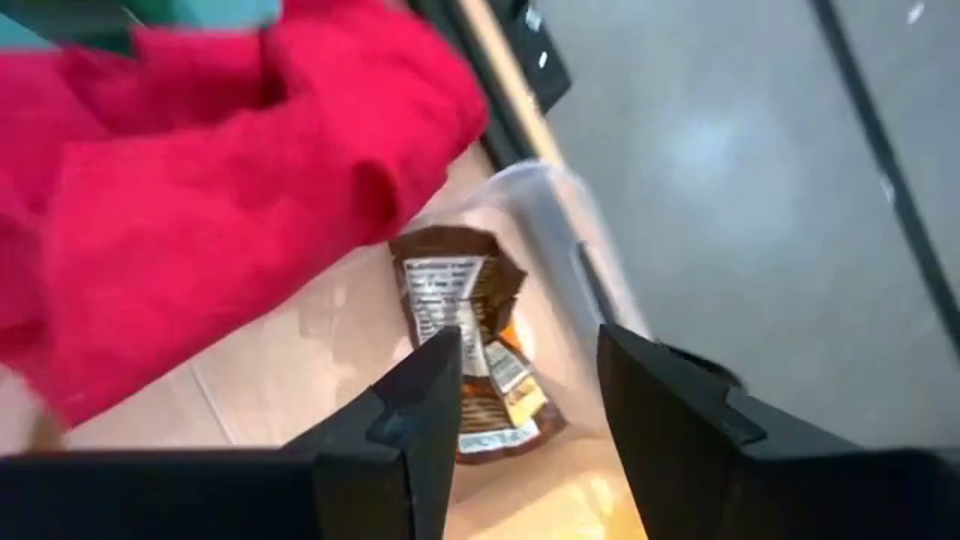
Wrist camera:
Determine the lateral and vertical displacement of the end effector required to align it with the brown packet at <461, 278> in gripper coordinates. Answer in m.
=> 0.019 left and 0.031 down
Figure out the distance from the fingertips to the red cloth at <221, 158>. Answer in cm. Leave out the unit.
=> 11.8
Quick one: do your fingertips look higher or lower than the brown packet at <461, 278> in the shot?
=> lower
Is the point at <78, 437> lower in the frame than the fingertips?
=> yes
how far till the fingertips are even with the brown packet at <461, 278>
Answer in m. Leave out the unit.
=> 0.125
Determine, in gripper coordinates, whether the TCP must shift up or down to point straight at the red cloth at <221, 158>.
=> up
